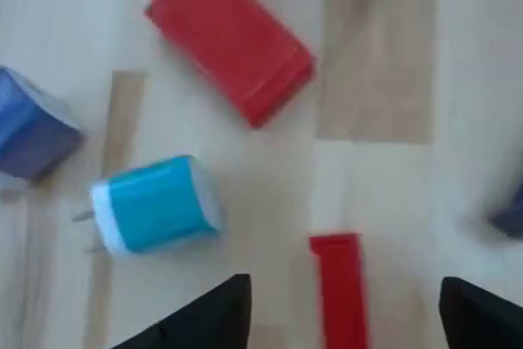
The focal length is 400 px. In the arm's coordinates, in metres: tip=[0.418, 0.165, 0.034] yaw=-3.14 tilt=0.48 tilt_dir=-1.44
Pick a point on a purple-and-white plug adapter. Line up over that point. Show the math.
Purple-and-white plug adapter: pixel (0, 123)
Where the gripper would land: (348, 290)
Offset right in the picture: about -0.120 m
Offset up in the picture: about 0.056 m
Picture right, in the arm's axes = (cos(yaw), sin(yaw)) = (cos(-3.14), sin(-3.14)) = (-1.000, -0.002)
Picture up, in the arm's axes = (-sin(yaw), cos(yaw)) = (0.002, -1.000)
Move = offset right * picture right + offset up * picture up = -0.120 * (-1.000, -0.002) + 0.056 * (0.002, -1.000) = (0.120, -0.056) m
Target = tip + move = (0.418, 0.165) + (0.120, -0.056) = (0.538, 0.109) m
Distance to move = sqrt(0.120^2 + (-0.056)^2) = 0.132 m
Lined up already (within 0.02 m)? 0.132 >= 0.02, so no
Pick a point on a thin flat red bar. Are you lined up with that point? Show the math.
Thin flat red bar: pixel (339, 327)
Where the gripper would land: (348, 290)
Offset right in the picture: about -0.003 m
Offset up in the picture: about -0.010 m
Picture right, in the arm's axes = (cos(yaw), sin(yaw)) = (cos(-3.14), sin(-3.14)) = (-1.000, -0.002)
Picture up, in the arm's axes = (-sin(yaw), cos(yaw)) = (0.002, -1.000)
Move = offset right * picture right + offset up * picture up = -0.003 * (-1.000, -0.002) + (-0.010) * (0.002, -1.000) = (0.003, 0.010) m
Target = tip + move = (0.418, 0.165) + (0.003, 0.010) = (0.421, 0.175) m
Distance to move = sqrt(0.003^2 + 0.010^2) = 0.010 m
Lined up (within 0.02 m)? 0.010 < 0.02, so yes
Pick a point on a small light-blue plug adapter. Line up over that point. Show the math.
Small light-blue plug adapter: pixel (149, 202)
Where the gripper would land: (348, 290)
Offset right in the picture: about -0.064 m
Offset up in the picture: about 0.028 m
Picture right, in the arm's axes = (cos(yaw), sin(yaw)) = (cos(-3.14), sin(-3.14)) = (-1.000, -0.002)
Picture up, in the arm's axes = (-sin(yaw), cos(yaw)) = (0.002, -1.000)
Move = offset right * picture right + offset up * picture up = -0.064 * (-1.000, -0.002) + 0.028 * (0.002, -1.000) = (0.064, -0.028) m
Target = tip + move = (0.418, 0.165) + (0.064, -0.028) = (0.482, 0.137) m
Distance to move = sqrt(0.064^2 + (-0.028)^2) = 0.070 m
Lined up already (within 0.02 m)? 0.070 >= 0.02, so no
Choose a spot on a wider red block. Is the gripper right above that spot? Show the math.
Wider red block: pixel (233, 56)
Where the gripper would land: (348, 290)
Offset right in the picture: about -0.041 m
Offset up in the picture: about 0.084 m
Picture right, in the arm's axes = (cos(yaw), sin(yaw)) = (cos(-3.14), sin(-3.14)) = (-1.000, -0.002)
Picture up, in the arm's axes = (-sin(yaw), cos(yaw)) = (0.002, -1.000)
Move = offset right * picture right + offset up * picture up = -0.041 * (-1.000, -0.002) + 0.084 * (0.002, -1.000) = (0.041, -0.084) m
Target = tip + move = (0.418, 0.165) + (0.041, -0.084) = (0.459, 0.081) m
Distance to move = sqrt(0.041^2 + (-0.084)^2) = 0.093 m
Lined up (within 0.02 m)? 0.093 >= 0.02, so no
